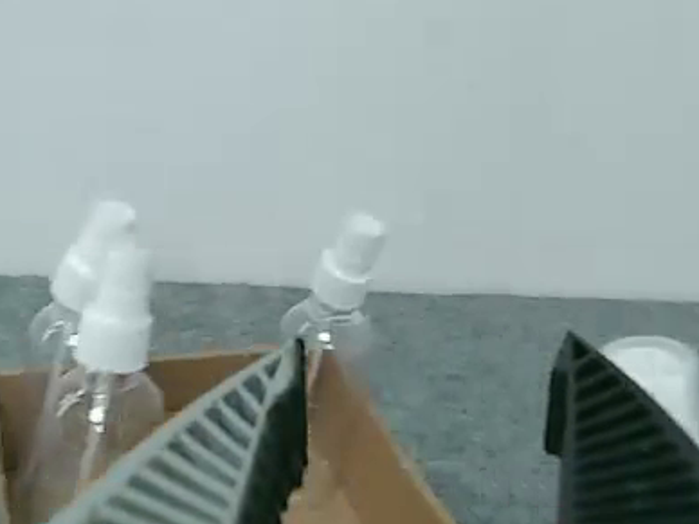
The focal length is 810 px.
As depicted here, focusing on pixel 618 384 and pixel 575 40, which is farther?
pixel 575 40

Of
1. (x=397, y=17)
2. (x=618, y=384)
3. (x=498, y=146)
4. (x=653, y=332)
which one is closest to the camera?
(x=618, y=384)

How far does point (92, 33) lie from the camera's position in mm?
443

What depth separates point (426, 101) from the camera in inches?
20.46

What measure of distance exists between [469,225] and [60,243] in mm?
273

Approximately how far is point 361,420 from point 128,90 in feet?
0.758

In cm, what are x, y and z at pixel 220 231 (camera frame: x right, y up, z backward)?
(-8.3, 2.0, -52.7)

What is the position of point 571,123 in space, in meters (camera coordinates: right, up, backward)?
(0.156, 0.097, -0.558)

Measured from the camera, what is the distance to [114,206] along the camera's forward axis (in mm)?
288

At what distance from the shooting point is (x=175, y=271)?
531 millimetres

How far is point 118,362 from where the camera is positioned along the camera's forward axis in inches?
10.45

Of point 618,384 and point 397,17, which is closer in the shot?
point 618,384

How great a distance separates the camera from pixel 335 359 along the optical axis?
355 millimetres

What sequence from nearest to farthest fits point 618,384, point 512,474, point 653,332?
point 618,384
point 512,474
point 653,332

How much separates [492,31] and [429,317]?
19.4 cm

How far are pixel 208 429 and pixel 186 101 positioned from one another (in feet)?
1.303

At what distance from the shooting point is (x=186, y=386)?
385 mm

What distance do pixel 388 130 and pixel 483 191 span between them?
9.1 centimetres

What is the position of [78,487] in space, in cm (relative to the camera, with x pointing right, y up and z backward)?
(-9.0, -7.5, -28.2)

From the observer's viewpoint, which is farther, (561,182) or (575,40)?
(561,182)

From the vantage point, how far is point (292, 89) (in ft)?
1.610

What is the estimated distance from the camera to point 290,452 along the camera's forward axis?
0.117 metres

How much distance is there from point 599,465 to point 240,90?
0.415m
